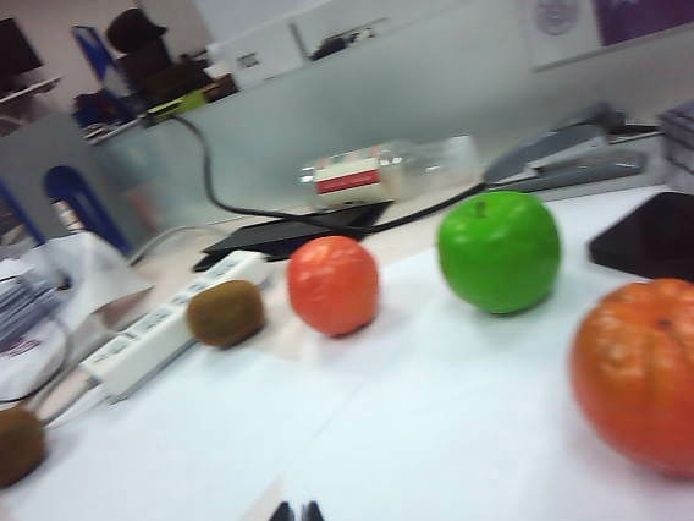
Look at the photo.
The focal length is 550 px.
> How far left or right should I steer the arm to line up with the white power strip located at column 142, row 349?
Left by 7.3 inches.
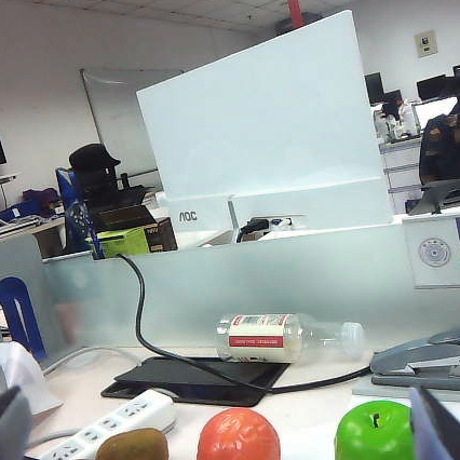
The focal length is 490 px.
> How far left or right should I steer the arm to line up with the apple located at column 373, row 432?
Right by 3.5 inches.
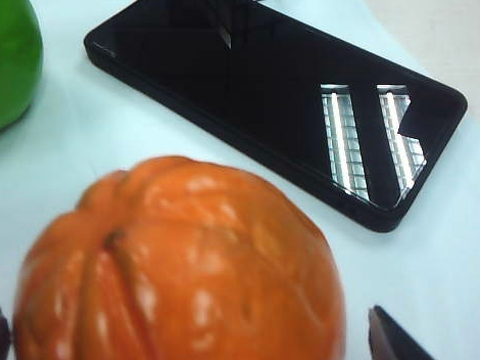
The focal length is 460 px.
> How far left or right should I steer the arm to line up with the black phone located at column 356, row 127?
Right by 2.3 inches.
